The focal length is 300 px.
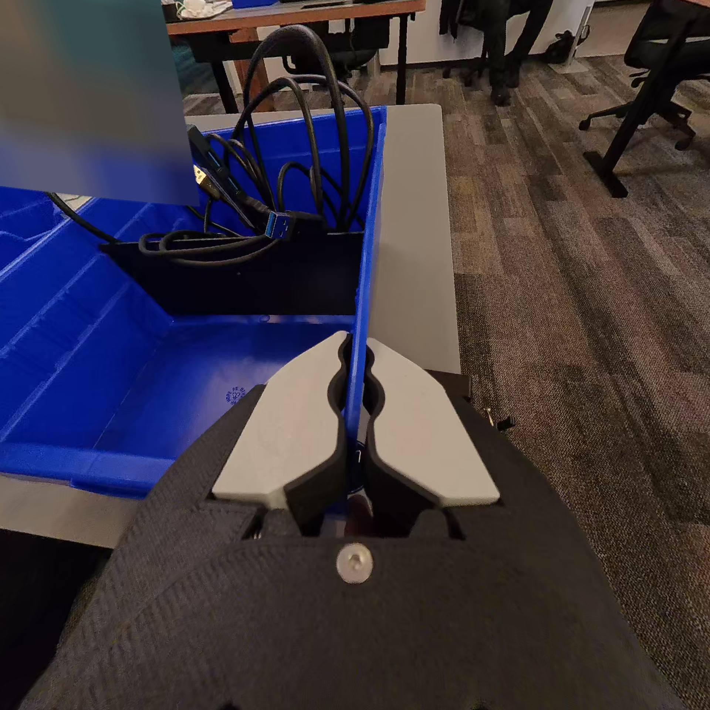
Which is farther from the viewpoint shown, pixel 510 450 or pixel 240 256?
pixel 240 256

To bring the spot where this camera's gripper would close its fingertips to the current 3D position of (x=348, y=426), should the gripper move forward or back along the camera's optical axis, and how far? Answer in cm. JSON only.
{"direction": "back", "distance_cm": 4.1}

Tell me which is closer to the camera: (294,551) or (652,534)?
(294,551)

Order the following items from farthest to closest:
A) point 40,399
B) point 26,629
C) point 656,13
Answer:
1. point 656,13
2. point 26,629
3. point 40,399

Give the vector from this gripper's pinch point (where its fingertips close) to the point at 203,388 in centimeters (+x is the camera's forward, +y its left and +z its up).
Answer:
(8.5, 11.7, -3.3)

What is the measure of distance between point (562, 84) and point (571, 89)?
0.174 metres

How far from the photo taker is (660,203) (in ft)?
5.396

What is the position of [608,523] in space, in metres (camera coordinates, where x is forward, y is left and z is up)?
(0.817, -0.694, -0.461)

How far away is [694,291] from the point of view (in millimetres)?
1263

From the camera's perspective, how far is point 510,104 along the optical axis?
2.674 meters

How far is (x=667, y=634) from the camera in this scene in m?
0.684

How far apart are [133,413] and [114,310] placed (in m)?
0.079

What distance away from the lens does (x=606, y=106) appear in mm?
2476

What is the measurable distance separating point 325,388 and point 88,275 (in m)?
0.221

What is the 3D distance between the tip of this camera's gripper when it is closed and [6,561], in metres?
0.382

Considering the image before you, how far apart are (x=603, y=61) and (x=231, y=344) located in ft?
16.664

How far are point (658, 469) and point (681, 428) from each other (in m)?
0.183

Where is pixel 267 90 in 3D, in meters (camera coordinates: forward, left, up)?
(0.207, 0.061, 0.184)

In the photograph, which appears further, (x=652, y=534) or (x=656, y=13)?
(x=656, y=13)

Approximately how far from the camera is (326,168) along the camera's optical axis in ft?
0.908

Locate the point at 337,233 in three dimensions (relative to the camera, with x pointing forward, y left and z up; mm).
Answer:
(186, 11, 76)

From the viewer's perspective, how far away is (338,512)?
133 mm

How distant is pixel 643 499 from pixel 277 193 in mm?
1195

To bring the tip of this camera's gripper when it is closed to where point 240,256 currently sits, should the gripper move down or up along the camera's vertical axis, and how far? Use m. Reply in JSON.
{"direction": "up", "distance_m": 0.061}

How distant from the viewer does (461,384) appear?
21.4 cm

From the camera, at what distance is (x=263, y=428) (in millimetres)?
80

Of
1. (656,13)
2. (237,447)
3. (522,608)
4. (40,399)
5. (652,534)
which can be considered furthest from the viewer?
(656,13)
